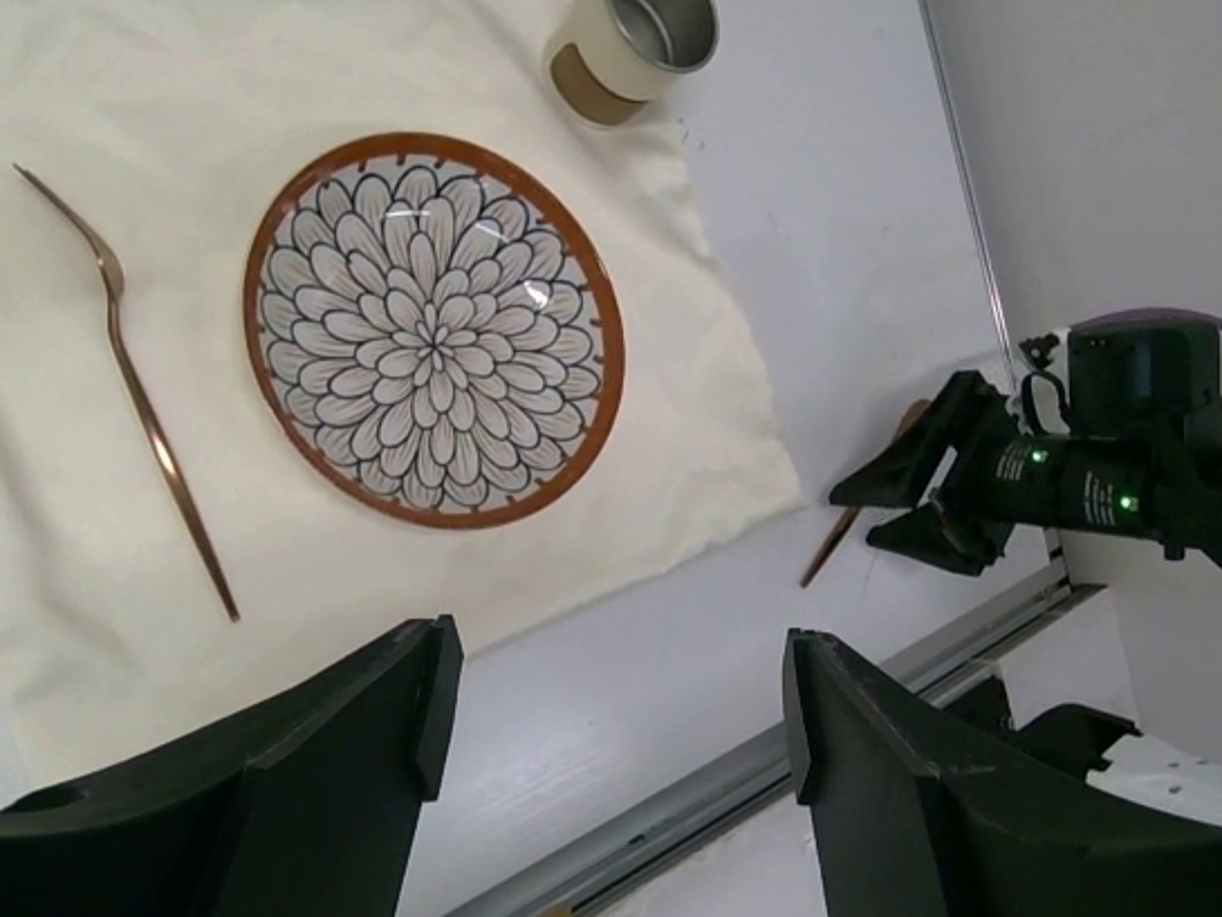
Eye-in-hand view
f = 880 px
[INFO] estimated width of the plate at (433, 315): 20.2 centimeters
[INFO] the cloth at (160, 113) distance from viewpoint: 41.0 centimeters
[INFO] Distance (the plate at (433, 315), the cloth at (160, 113)): 15.3 centimeters
